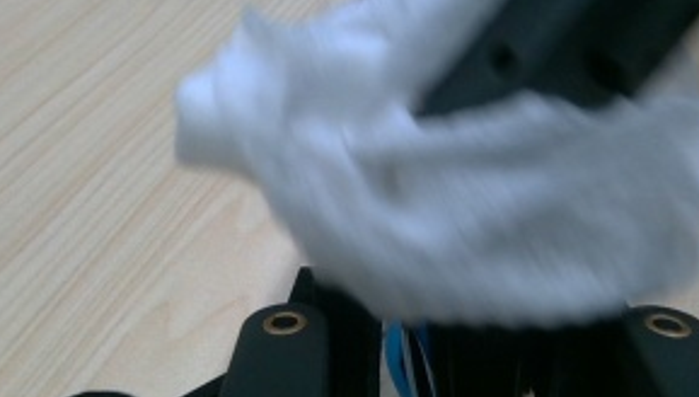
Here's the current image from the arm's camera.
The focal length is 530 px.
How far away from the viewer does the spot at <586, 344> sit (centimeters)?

It's about 6.7 cm away.

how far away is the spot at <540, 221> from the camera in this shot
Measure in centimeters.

5.3 cm or so.

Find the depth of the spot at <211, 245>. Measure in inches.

Roughly 6.5 in.

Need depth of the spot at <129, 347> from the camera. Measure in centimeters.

The spot at <129, 347> sits about 14.9 cm away.

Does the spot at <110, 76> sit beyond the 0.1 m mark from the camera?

yep

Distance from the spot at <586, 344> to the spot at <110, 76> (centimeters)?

They're about 22.5 cm apart.

